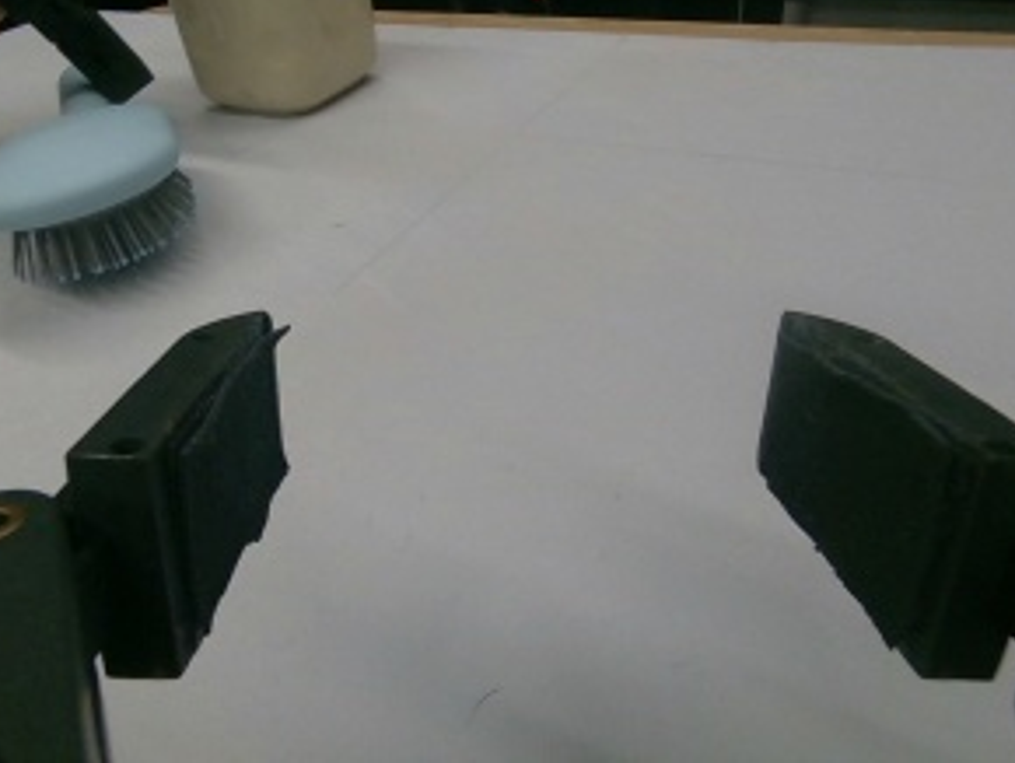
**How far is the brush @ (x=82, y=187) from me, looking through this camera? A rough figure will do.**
9 inches.

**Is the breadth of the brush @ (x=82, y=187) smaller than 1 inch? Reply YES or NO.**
NO.

